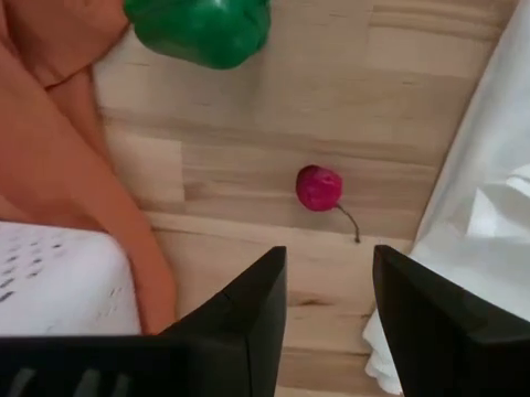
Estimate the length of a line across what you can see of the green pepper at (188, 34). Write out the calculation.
Actual size ~ 5.2 cm
Endpoints: (136, 34), (267, 34)
Apparent size = 267 - 136 = 131 px
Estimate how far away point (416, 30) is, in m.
0.158
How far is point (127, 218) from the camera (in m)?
0.193
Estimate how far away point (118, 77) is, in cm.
17.5
